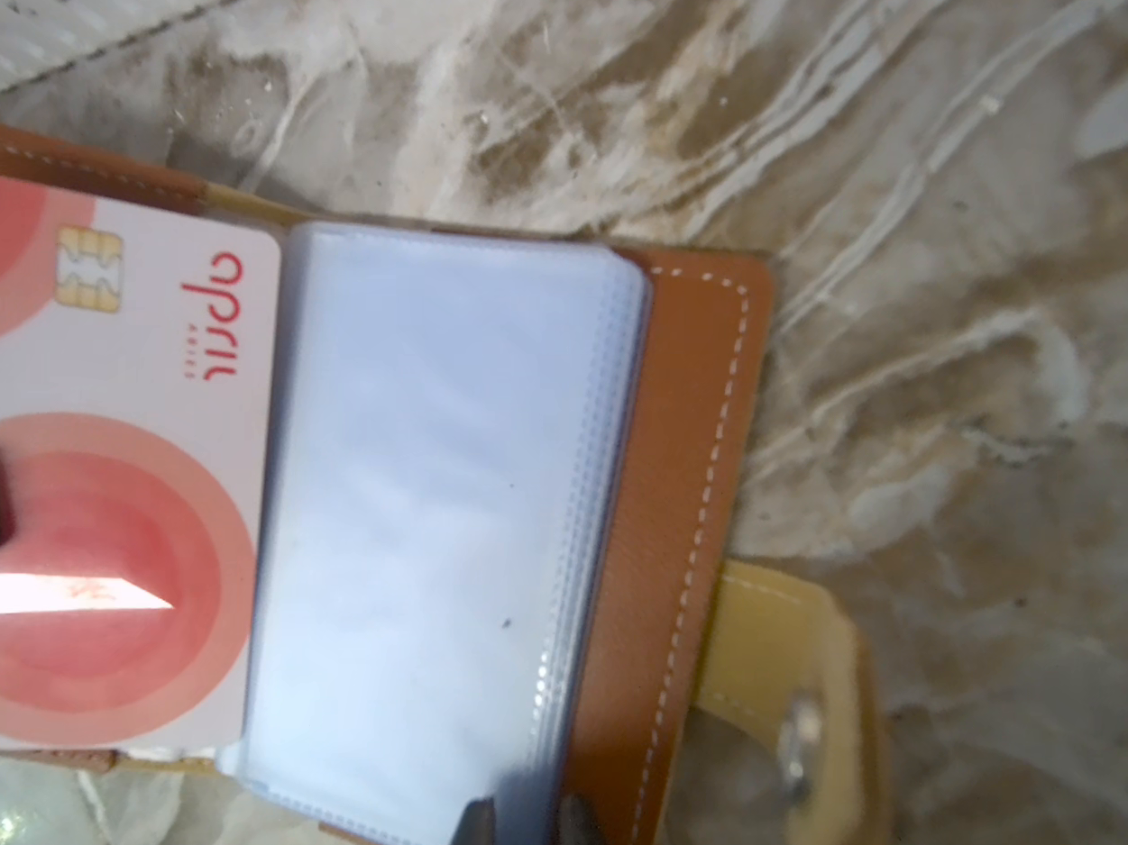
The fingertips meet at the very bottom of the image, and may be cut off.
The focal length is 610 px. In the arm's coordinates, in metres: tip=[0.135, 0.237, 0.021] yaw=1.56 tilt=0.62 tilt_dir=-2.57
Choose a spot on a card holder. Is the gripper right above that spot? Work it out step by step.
Card holder: at (692, 474)
Where the gripper would land: (519, 833)
Gap right in the image ≈ 0.026 m
Gap up in the image ≈ 0.052 m
Image right, in the arm's axes = (cos(yaw), sin(yaw)) = (cos(1.56), sin(1.56)) = (0.011, 1.000)
Image up, in the arm's axes = (-sin(yaw), cos(yaw)) = (-1.000, 0.011)
Move = gap right × image right + gap up × image up = 0.026 × (0.011, 1.000) + 0.052 × (-1.000, 0.011) = (-0.052, 0.027) m
Target = tip + move = (0.135, 0.237) + (-0.052, 0.027) = (0.083, 0.264) m
Distance to move = √((-0.052)² + 0.027²) = 0.059 m
Lined up (within 0.02 m)? 0.059 ≥ 0.02, so no
